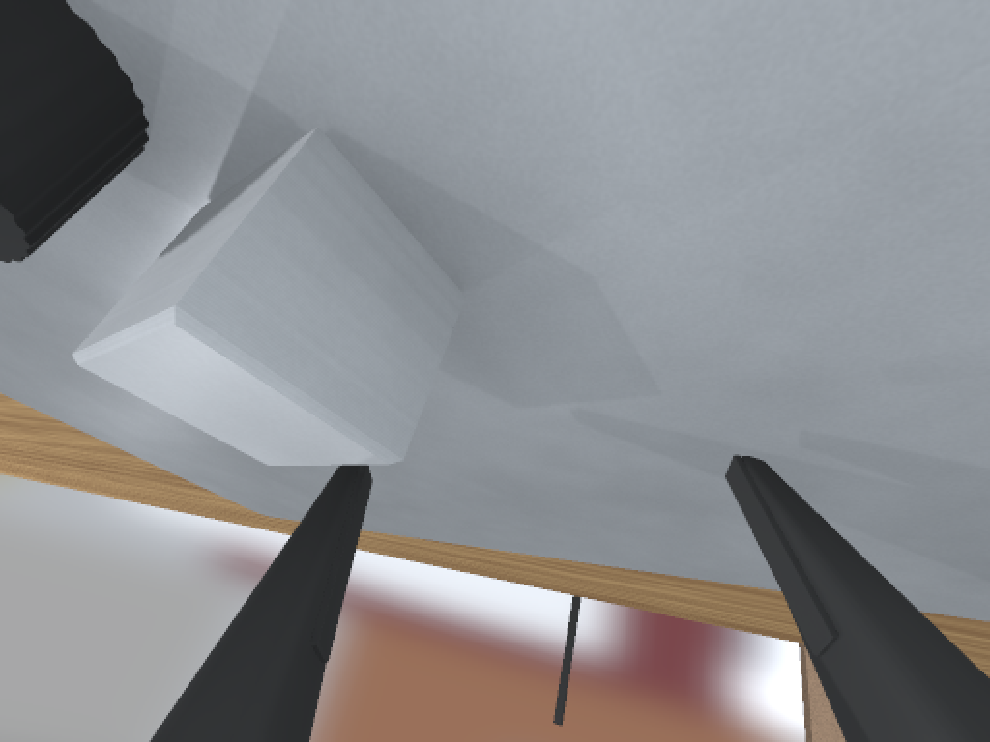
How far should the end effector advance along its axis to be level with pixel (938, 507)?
0.8 cm.
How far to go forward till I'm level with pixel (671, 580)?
6.0 cm.
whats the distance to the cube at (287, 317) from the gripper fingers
5.4 cm.
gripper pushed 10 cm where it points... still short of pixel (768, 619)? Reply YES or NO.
NO.
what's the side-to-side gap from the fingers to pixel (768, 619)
12.9 cm to the right.
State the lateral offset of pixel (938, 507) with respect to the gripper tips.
9.3 cm to the right.
